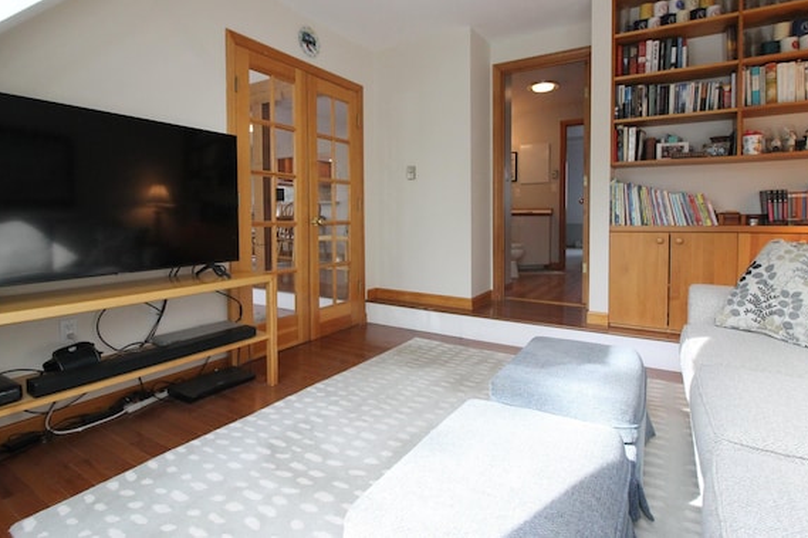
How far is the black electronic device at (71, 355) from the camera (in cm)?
184.1
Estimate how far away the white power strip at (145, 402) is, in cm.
221.7
